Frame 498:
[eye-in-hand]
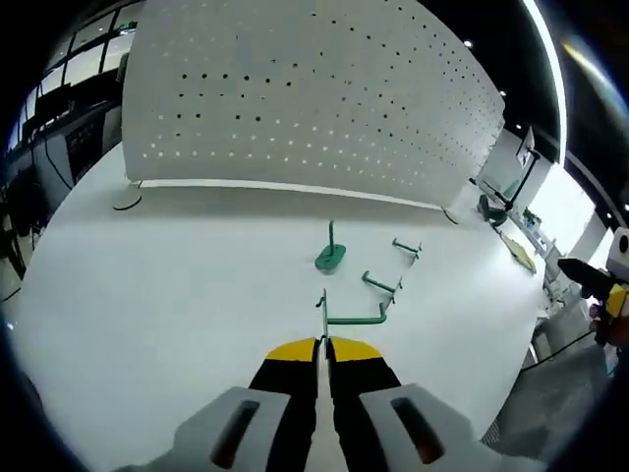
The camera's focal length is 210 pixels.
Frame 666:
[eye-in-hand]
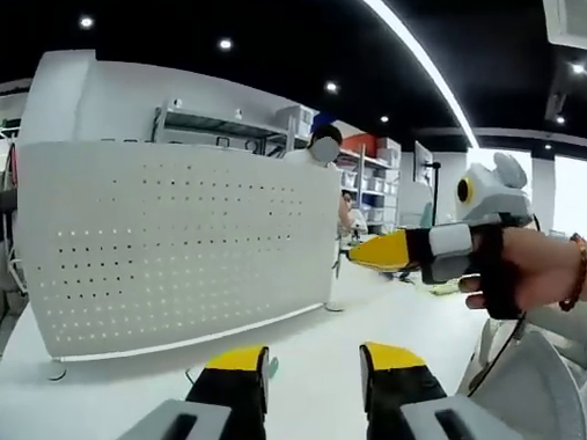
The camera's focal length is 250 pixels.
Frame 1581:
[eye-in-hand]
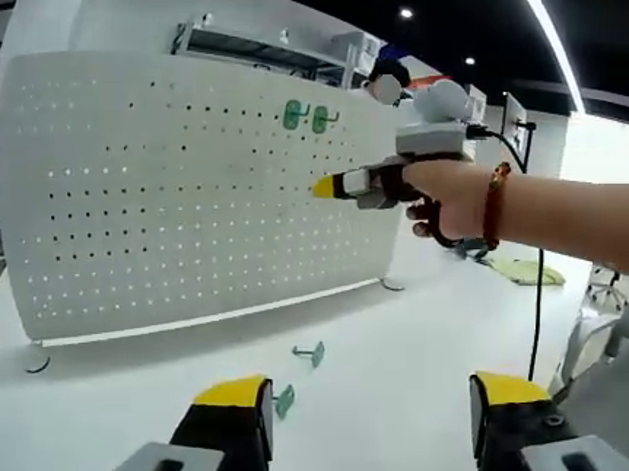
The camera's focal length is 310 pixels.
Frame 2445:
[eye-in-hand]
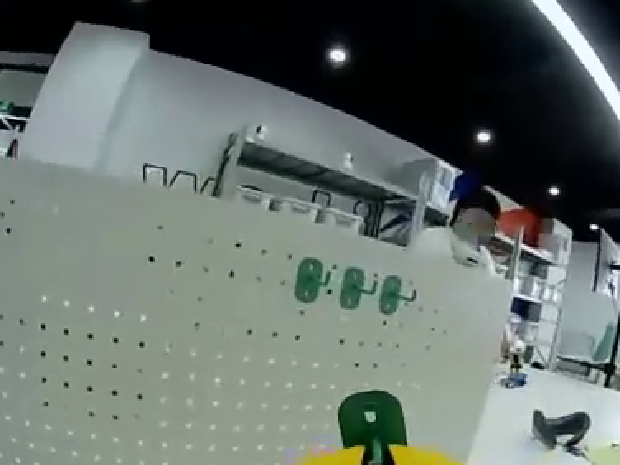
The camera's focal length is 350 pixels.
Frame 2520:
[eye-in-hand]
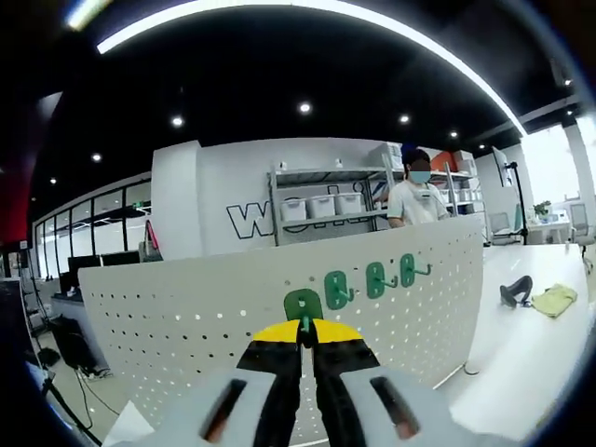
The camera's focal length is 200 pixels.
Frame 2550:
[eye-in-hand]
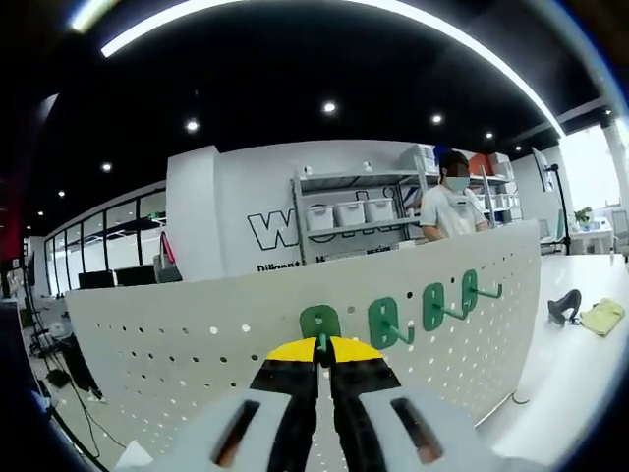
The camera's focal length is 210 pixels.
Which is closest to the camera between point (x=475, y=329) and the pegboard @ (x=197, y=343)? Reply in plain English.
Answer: Measured from the camera, the closer of point (x=475, y=329) and the pegboard @ (x=197, y=343) is the pegboard @ (x=197, y=343).
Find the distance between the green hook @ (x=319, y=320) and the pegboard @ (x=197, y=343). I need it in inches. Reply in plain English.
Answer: Measured point to point, the green hook @ (x=319, y=320) and the pegboard @ (x=197, y=343) are 3.9 inches apart.
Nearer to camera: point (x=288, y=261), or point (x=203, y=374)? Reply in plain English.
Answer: For point (x=288, y=261) versus point (x=203, y=374), closer to the camera is point (x=203, y=374).
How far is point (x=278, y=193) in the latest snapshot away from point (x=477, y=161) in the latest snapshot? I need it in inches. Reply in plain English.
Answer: The vector from point (x=278, y=193) in the latest snapshot to point (x=477, y=161) in the latest snapshot has a length of 157.9 inches.
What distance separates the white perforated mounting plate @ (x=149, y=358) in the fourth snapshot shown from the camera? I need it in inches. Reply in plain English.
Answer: By my estimate, the white perforated mounting plate @ (x=149, y=358) in the fourth snapshot shown is 11.2 inches from the camera.
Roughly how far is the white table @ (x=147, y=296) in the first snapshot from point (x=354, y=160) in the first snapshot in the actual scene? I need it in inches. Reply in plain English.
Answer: The Euclidean distance from the white table @ (x=147, y=296) in the first snapshot to point (x=354, y=160) in the first snapshot measures 12.7 inches.
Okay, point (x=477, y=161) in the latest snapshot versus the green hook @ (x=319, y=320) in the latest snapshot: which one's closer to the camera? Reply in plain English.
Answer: Between point (x=477, y=161) in the latest snapshot and the green hook @ (x=319, y=320) in the latest snapshot, the one more in the foreground is the green hook @ (x=319, y=320) in the latest snapshot.
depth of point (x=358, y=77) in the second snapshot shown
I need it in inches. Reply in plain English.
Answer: Point (x=358, y=77) in the second snapshot shown lies at roughly 123.4 inches from the camera.
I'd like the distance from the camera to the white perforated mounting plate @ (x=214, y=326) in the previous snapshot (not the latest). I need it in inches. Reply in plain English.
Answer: The distance between the lens and the white perforated mounting plate @ (x=214, y=326) in the previous snapshot (not the latest) is 7.0 inches.
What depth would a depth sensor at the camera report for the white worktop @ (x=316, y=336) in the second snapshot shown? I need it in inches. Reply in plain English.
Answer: The white worktop @ (x=316, y=336) in the second snapshot shown appears at a camera distance of 19.2 inches.
